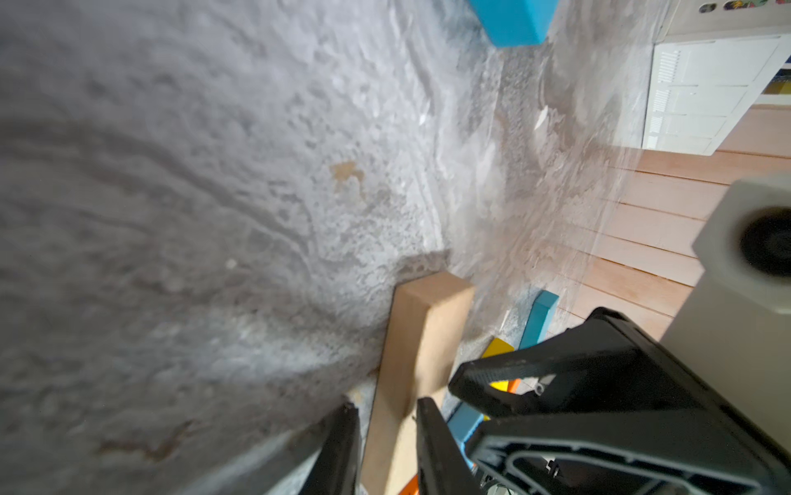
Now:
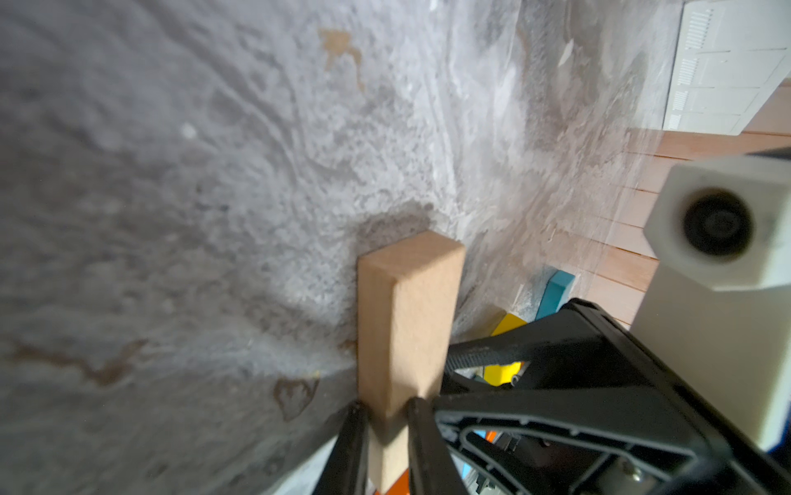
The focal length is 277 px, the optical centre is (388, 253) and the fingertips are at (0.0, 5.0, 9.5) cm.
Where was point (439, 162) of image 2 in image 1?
[429, 232]
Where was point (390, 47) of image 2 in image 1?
[387, 161]
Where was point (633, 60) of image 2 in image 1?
[606, 103]
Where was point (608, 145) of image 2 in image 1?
[587, 176]
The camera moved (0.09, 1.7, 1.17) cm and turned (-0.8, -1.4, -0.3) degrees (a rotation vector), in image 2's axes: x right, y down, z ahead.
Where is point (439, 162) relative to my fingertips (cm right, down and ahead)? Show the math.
In image 1: (429, 232)
Lens distortion: small
Corrected for the turn = (429, 232) rotated by (0.8, 1.4, 0.3) degrees = (436, 228)
Parallax in y = 228 - 162 = 66 px
Pixels from centre = 228 - 253 = -25 px
Depth = (focal length · move down - pixels from centre · move ahead) / parallax = (277 · 1.7 - (-25) · 1.17) / 66 = (470.9 - (-29.25)) / 66 = 500.15 / 66 = 7.6 cm
Right of the camera ≈ 1.4 cm
Down from the camera ≈ -2.3 cm
From the fingertips = (right, down, depth) - fingertips = (1.4, -2.3, 7.6) - (0.0, 5.0, 9.5) = (1.4, -7.3, -1.9) cm
Between the fingers? no
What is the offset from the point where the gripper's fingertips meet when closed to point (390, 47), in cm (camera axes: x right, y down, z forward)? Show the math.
In image 1: (387, 161)
Lens distortion: small
Corrected for the turn = (387, 161) rotated by (0.8, 1.4, 0.3) degrees = (394, 157)
Parallax in y = 157 - 47 = 110 px
Pixels from centre = 157 - 253 = -96 px
Depth = (focal length · move down - pixels from centre · move ahead) / parallax = (277 · 1.7 - (-96) · 1.17) / 110 = (470.9 - (-112.32)) / 110 = 583.22 / 110 = 5.3 cm
Right of the camera ≈ 0.0 cm
Down from the camera ≈ -3.7 cm
From the fingertips = (right, down, depth) - fingertips = (0.0, -3.7, 5.3) - (0.0, 5.0, 9.5) = (0.0, -8.7, -4.2) cm
Between the fingers? no
